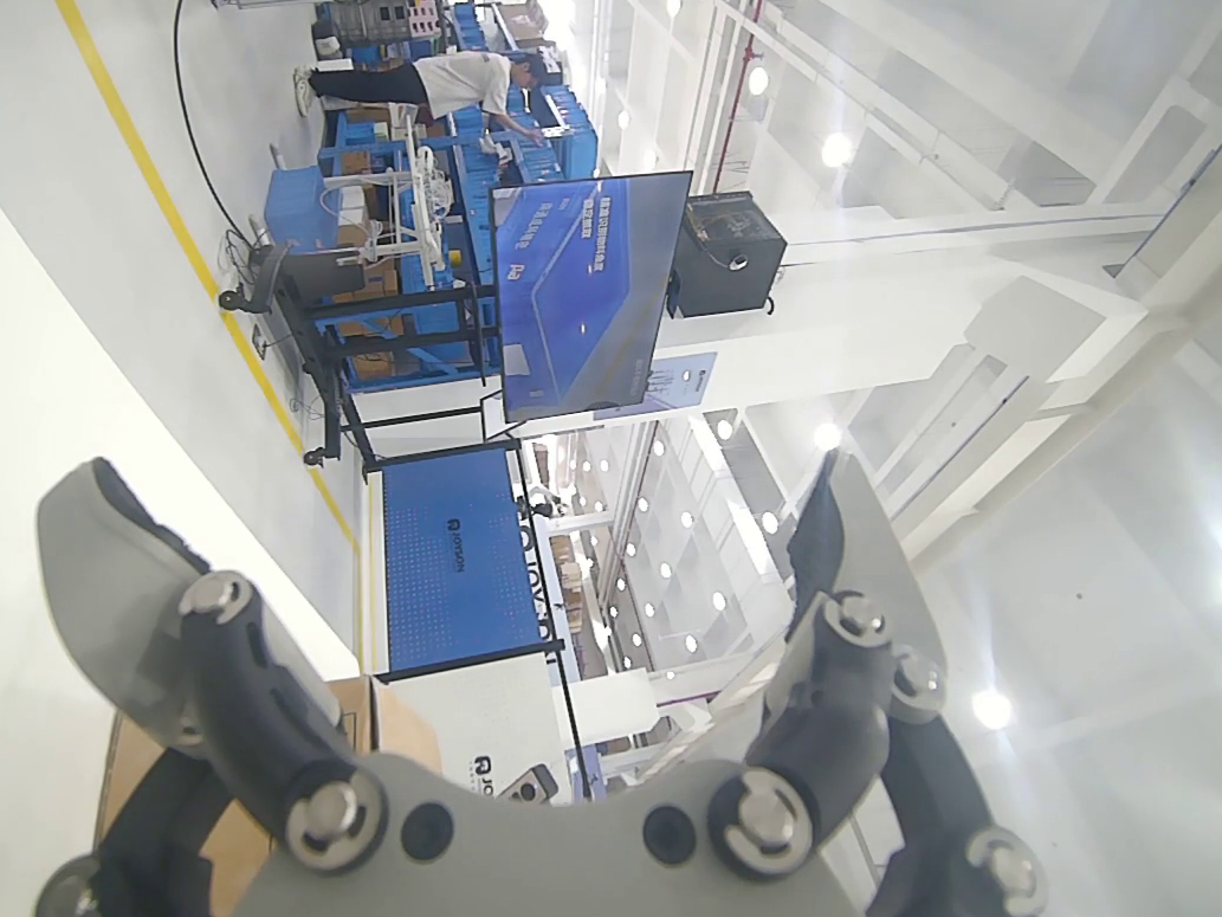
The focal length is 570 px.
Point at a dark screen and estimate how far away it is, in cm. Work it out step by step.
Location: (587, 298)
Edges: (499, 301), (667, 294)
Size in the image = √((667 - 499)² + (301 - 294)²) = 168 px
True size ≈ 78.7 cm
Depth = focal length · true size / size in the image = 570 · 78.7 / 168 = 267.0 cm
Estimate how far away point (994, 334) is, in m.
4.113
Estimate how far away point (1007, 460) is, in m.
4.711
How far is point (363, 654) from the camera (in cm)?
317.3
